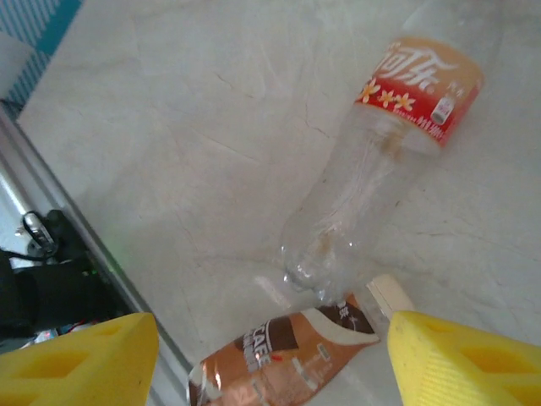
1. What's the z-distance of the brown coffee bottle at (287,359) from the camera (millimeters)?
roughly 208 millimeters
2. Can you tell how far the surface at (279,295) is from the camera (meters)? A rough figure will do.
roughly 0.27 meters
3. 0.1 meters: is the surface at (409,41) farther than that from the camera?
yes
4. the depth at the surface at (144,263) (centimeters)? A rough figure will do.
roughly 33 centimeters
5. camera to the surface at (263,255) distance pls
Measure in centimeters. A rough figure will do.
roughly 28 centimeters
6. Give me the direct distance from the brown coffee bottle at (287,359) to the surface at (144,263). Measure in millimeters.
roughly 185 millimeters
